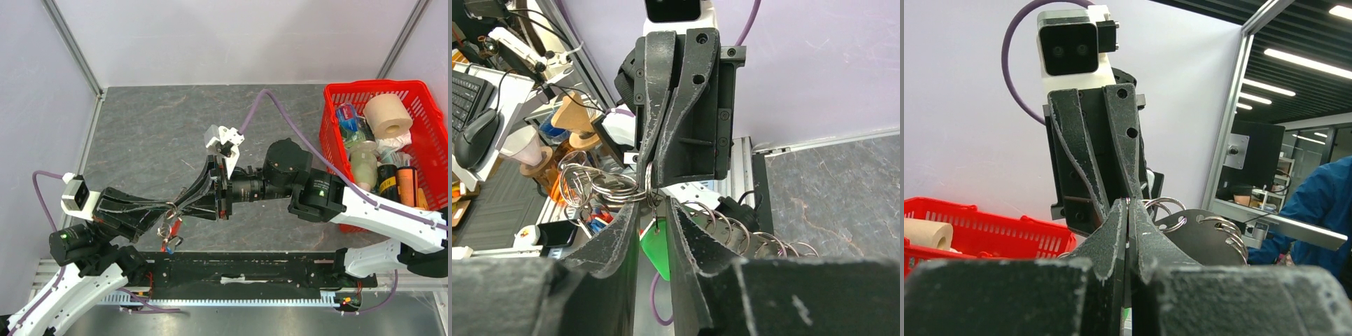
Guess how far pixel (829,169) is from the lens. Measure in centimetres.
64.2 centimeters.
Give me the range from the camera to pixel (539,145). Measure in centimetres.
73.9 centimeters.
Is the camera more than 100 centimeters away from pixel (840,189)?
No.
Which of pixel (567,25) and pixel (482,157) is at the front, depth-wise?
Pixel (482,157).
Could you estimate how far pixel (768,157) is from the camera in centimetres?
71.7 centimeters.
